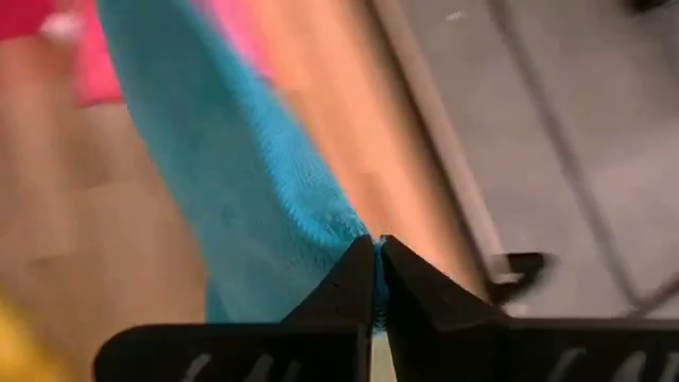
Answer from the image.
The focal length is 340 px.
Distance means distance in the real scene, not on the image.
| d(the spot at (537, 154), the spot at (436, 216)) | 55.0 in |
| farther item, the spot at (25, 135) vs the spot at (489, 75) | the spot at (489, 75) |
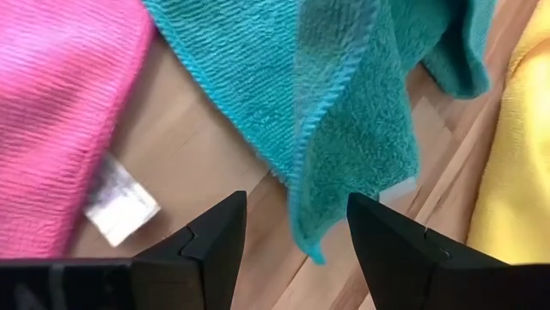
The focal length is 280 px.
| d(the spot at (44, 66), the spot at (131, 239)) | 2.6 in |
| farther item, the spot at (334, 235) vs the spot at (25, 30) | the spot at (334, 235) |
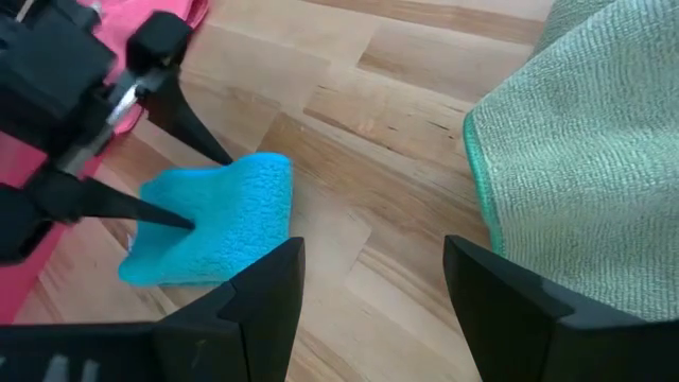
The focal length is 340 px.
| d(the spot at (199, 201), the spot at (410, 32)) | 7.3 in |
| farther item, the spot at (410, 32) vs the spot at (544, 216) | the spot at (410, 32) |
